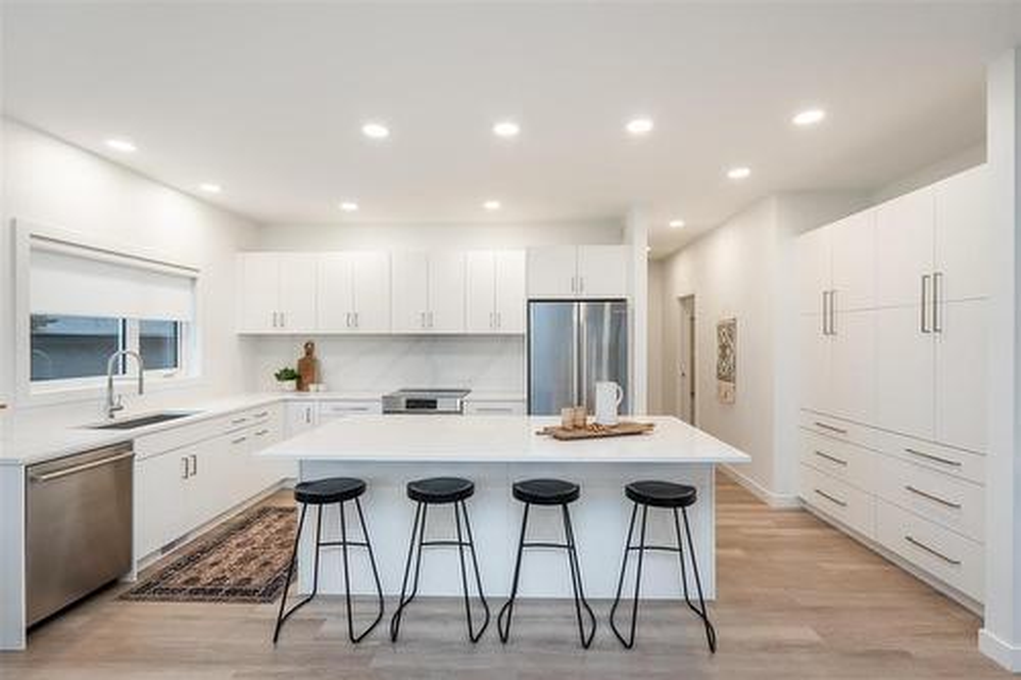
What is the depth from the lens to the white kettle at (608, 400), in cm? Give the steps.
Edges: (609, 381), (607, 425)
Real size across the line of sight ≈ 25.0 cm
Size in the image = sqrt((609 - 607)^2 + (425 - 381)^2) = 44 px
Focal length ≈ 530 px
Distance = focal length * real size / size in the image = 530 * 25.0 / 44 = 301.1 cm
